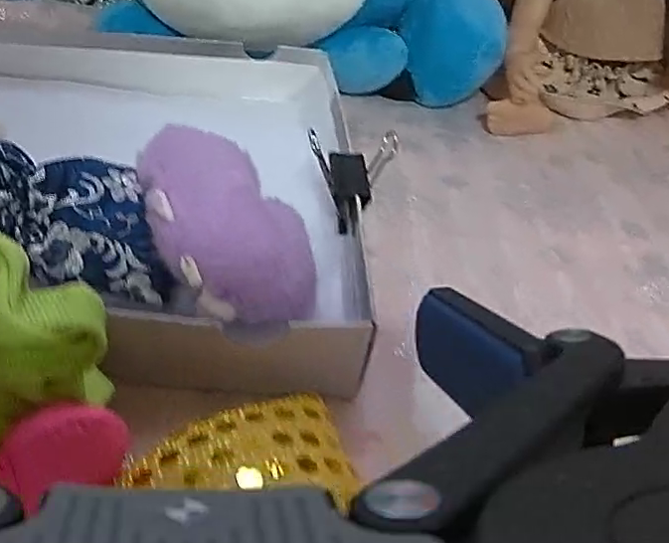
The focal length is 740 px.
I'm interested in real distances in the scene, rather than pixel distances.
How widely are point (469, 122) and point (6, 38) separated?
28.1 cm

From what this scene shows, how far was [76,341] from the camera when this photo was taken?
17.7 cm

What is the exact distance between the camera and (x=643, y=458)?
0.068 metres

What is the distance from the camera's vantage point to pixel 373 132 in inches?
16.13

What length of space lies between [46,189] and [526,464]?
22.7cm

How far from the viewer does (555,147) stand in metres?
0.430

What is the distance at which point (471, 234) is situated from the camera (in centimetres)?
34.4

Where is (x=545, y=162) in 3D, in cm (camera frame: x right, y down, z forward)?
(12.2, -5.7, 41.0)

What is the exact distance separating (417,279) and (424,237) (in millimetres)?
32

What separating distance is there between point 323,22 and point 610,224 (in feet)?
0.645

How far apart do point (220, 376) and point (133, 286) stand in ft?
0.134

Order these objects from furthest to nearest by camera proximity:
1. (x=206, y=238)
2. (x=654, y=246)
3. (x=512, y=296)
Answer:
(x=654, y=246), (x=512, y=296), (x=206, y=238)

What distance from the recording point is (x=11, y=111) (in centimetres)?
36.0

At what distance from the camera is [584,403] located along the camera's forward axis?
85mm

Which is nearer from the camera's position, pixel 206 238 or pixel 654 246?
pixel 206 238

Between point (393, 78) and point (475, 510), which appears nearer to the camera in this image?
point (475, 510)

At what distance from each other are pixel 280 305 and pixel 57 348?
0.248 ft

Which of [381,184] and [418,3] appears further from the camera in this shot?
[418,3]

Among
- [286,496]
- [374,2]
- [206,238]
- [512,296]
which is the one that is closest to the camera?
[286,496]

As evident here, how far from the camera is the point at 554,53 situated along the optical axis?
475 millimetres

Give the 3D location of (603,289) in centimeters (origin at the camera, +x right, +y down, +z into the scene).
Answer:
(12.2, 1.3, 32.2)

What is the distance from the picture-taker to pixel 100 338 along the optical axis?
17.8cm

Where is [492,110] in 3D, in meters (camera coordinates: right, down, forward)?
(0.095, -0.091, 0.424)
